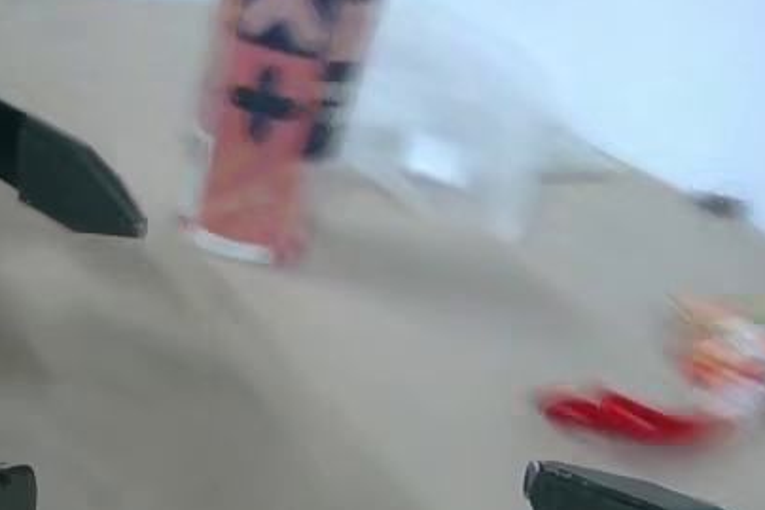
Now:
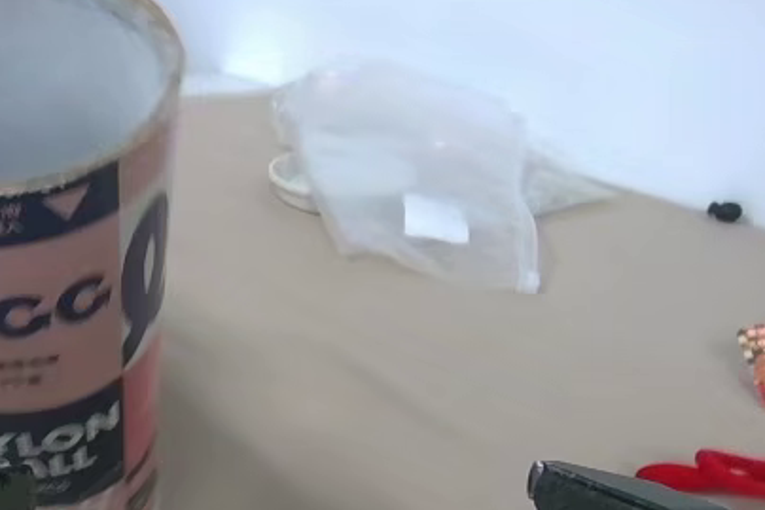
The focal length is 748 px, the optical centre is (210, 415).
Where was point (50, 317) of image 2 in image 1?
moved
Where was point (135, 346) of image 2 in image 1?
moved
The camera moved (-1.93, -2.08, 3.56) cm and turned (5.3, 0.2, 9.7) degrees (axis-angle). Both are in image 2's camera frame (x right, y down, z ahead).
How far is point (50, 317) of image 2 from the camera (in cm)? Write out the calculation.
Match in image 1: it moved, so can't triangulate
Estimated depth ≈ 13.8 cm
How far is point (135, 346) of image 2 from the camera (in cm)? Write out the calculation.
Match in image 1: it moved, so can't triangulate
Estimated depth ≈ 16.1 cm
